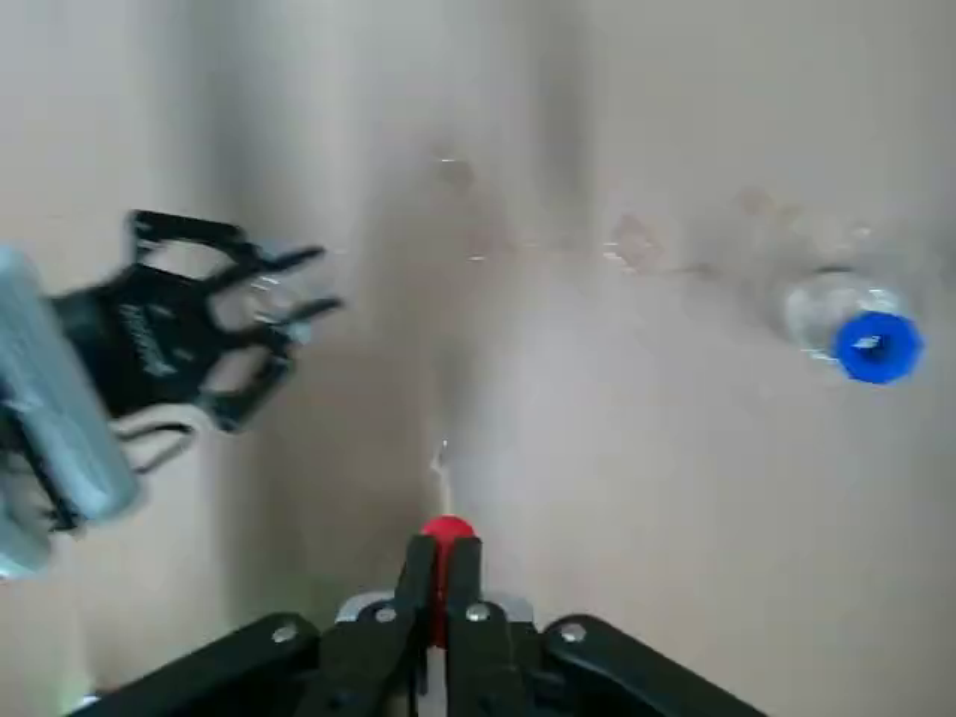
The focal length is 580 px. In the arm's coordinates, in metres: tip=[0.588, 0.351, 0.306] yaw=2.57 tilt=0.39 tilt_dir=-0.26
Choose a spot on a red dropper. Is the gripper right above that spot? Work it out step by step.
Red dropper: at (444, 531)
Where the gripper would land: (616, 346)
Offset right in the image: about 0.000 m
Offset up in the image: about 0.009 m, ignoring height (the point only appears below the landing spot because of the viewpoint)
Image right, in the arm's axes = (cos(yaw), sin(yaw)) = (cos(2.57), sin(2.57)) = (-0.841, 0.541)
Image up, in the arm's axes = (-sin(yaw), cos(yaw)) = (-0.541, -0.841)
Move = offset right * image right + offset up * image up = 0.000 * (-0.841, 0.541) + 0.009 * (-0.541, -0.841) = (-0.005, -0.008) m
New position = tip + move = (0.588, 0.351) + (-0.005, -0.008) = (0.583, 0.343) m
Length of the move = sqrt((-0.005)^2 + (-0.008)^2) = 0.009 m
Lined up (within 0.02 m)? 0.009 < 0.02, so yes
